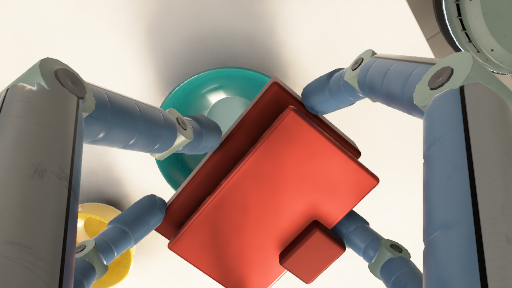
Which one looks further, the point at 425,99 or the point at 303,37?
the point at 303,37

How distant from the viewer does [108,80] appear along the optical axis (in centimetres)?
34.8

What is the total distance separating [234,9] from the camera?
1.075 ft

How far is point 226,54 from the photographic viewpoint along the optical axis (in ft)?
1.120

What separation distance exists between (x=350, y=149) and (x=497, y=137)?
100mm

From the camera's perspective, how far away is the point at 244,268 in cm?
16.9

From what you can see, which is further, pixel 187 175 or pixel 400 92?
pixel 187 175

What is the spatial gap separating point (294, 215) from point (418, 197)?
28.7 centimetres

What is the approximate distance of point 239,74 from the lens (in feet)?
1.058

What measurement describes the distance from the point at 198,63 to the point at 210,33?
29 mm

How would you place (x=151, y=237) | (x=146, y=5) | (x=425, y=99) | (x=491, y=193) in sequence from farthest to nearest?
(x=151, y=237) > (x=146, y=5) > (x=425, y=99) > (x=491, y=193)

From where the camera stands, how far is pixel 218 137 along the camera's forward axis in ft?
0.502

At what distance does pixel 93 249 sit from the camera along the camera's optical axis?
145 millimetres

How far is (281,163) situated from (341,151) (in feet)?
0.080

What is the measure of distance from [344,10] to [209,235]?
9.76 inches

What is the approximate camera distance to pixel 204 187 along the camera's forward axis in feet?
0.547

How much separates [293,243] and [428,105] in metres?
0.102

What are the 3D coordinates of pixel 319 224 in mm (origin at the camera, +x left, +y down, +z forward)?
(-26, 34, 157)

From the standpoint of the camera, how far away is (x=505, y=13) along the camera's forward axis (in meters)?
0.782

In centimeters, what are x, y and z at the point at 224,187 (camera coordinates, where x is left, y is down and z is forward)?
(1.3, 1.8, 15.7)

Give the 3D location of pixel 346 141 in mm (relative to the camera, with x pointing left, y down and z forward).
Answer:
(-38, -1, 158)

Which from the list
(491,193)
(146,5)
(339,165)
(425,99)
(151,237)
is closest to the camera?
(491,193)
